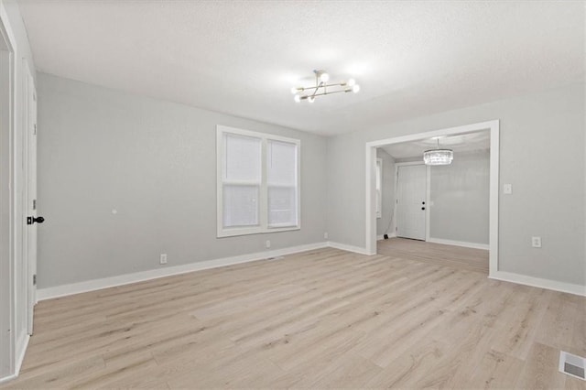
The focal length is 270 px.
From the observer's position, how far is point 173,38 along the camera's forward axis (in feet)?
7.57

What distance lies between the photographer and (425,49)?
8.01ft

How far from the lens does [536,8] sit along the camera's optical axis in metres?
1.90

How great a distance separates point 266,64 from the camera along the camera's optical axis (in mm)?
2746

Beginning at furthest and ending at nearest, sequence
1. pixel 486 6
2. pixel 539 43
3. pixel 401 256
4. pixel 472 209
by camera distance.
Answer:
1. pixel 472 209
2. pixel 401 256
3. pixel 539 43
4. pixel 486 6

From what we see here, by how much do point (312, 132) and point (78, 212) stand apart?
13.5ft

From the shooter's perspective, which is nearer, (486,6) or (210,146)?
(486,6)

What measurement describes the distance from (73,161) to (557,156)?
18.9 feet

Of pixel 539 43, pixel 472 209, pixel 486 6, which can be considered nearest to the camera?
pixel 486 6

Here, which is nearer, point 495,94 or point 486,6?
point 486,6

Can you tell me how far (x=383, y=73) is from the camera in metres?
2.93

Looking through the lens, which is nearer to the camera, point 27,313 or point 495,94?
point 27,313

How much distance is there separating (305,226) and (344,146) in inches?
73.2

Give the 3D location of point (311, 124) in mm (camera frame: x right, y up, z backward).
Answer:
(348, 1300, -5078)

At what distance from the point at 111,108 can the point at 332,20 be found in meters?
2.91

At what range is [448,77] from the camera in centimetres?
301

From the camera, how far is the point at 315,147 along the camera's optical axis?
5855mm

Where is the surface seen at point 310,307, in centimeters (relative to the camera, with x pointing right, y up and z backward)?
(18, -114, -277)

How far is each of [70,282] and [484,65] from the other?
501 centimetres

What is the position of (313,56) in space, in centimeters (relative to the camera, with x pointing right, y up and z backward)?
(19, 130, -257)

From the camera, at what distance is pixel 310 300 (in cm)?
294

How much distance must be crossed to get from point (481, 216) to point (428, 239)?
132 cm

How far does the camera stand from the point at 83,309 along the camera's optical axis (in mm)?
2684
